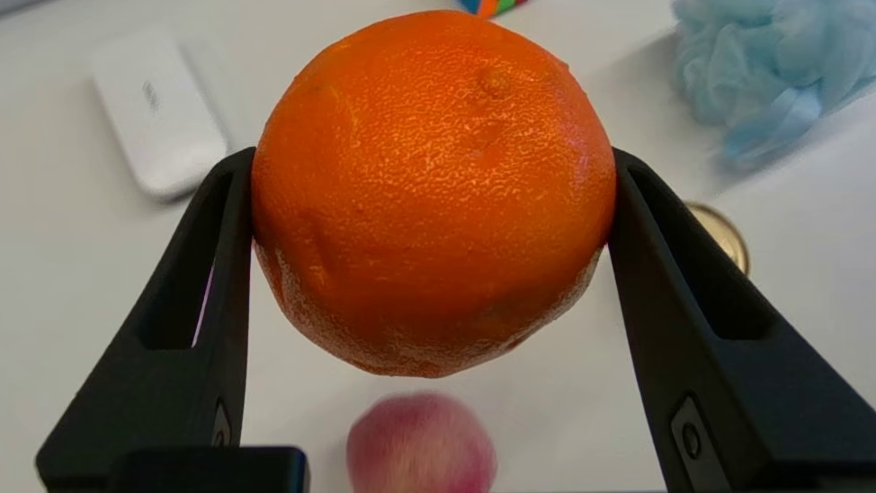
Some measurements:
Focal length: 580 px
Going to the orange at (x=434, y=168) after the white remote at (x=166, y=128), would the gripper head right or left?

Right.

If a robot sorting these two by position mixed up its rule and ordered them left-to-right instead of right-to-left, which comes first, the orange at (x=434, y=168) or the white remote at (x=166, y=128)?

The white remote.

